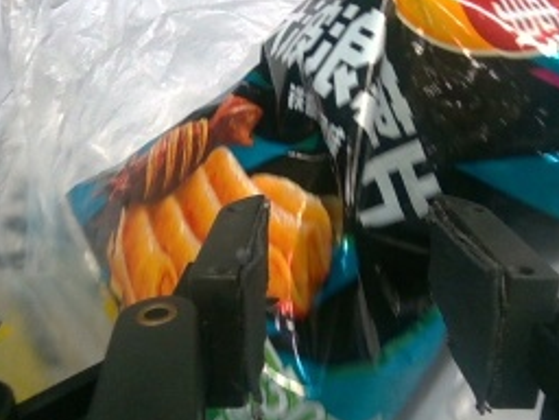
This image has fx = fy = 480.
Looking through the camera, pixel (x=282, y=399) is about 108 mm away.
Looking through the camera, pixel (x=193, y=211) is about 136 mm away.
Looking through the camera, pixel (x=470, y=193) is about 96 mm away.
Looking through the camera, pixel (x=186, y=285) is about 73 mm away.
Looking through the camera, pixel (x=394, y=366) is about 110 mm away.
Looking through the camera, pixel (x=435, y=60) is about 108 mm away.
